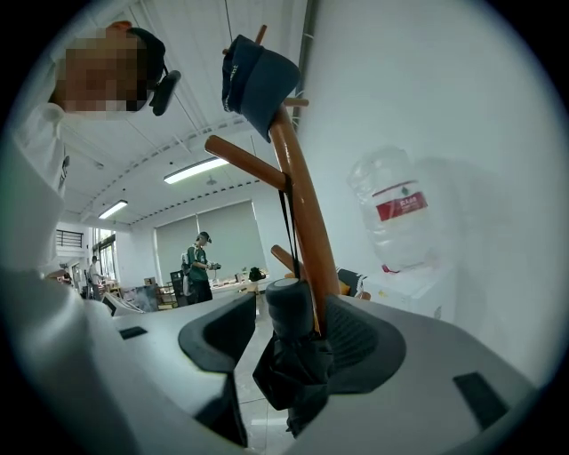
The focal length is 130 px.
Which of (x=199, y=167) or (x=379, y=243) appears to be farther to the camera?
(x=199, y=167)

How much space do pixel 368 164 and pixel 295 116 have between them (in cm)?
173.3

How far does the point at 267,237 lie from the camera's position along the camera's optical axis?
11.041ft

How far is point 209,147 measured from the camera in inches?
3.90

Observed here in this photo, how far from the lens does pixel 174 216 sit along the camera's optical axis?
10.492 feet

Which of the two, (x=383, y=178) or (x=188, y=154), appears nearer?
(x=383, y=178)

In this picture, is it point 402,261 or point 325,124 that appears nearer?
point 402,261

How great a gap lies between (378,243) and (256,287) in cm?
248.7

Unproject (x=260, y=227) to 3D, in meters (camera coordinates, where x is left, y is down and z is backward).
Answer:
(0.685, -0.032, -3.387)

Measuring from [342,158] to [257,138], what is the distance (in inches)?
66.39

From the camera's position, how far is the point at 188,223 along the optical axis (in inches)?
127.97

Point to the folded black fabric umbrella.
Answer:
(292, 360)

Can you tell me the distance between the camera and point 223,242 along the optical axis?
10.815 ft

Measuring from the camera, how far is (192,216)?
3.285 m

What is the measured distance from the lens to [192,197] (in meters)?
3.183

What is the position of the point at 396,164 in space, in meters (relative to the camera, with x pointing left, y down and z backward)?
(-0.378, -0.220, -0.362)

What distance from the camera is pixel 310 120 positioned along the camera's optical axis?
4.246 ft

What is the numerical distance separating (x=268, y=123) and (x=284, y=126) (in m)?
0.024

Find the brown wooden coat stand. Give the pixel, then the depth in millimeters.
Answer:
(301, 196), 133 millimeters
